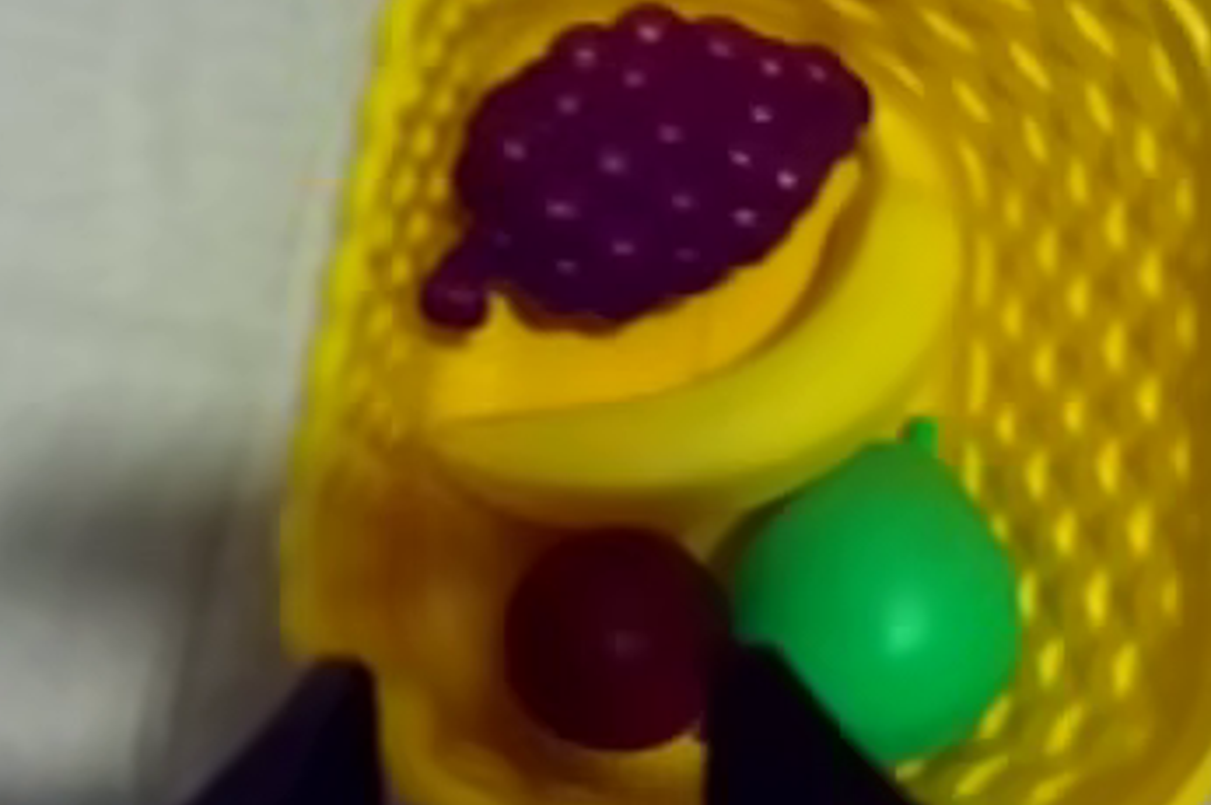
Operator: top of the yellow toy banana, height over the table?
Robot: 35 mm.
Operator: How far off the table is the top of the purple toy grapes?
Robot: 49 mm.
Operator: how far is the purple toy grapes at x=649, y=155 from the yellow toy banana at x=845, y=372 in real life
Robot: 65 mm.
